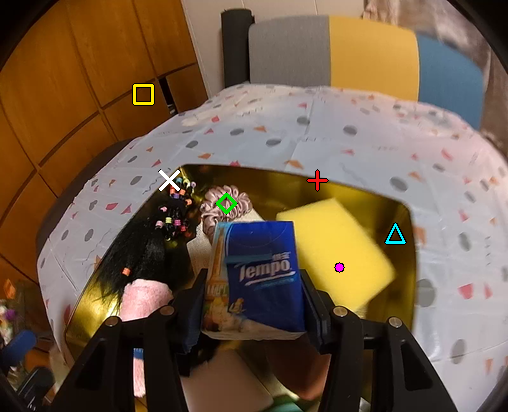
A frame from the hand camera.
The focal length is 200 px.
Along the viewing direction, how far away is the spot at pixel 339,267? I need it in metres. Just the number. 0.134
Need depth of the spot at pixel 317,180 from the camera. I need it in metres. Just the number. 0.184
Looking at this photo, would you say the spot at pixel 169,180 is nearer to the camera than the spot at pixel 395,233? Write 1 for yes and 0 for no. 0
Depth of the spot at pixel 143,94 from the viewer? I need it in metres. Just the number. 0.757
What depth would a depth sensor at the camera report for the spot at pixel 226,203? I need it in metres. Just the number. 0.182
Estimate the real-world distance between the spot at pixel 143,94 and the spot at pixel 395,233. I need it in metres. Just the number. 1.169
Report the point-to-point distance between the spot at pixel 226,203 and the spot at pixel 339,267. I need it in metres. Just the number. 0.114
